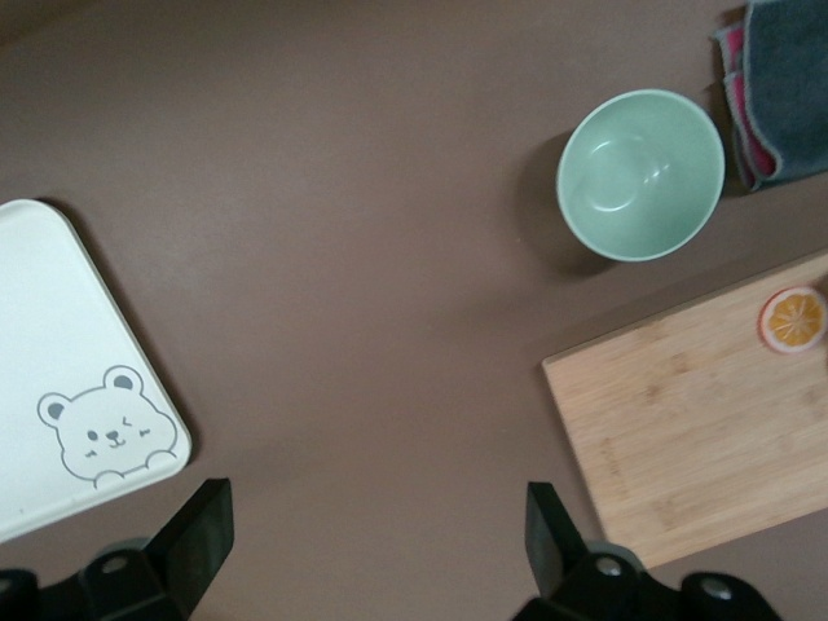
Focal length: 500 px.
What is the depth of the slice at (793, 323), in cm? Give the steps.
True size ≈ 5.7 cm
Edges: (793, 287), (793, 352)
Apparent size = 352 − 287 = 65 px
Distance = focal length × true size / apparent size = 500 × 5.7 / 65 = 43.8 cm
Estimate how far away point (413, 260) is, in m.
0.426
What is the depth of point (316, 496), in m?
0.477
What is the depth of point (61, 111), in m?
0.403
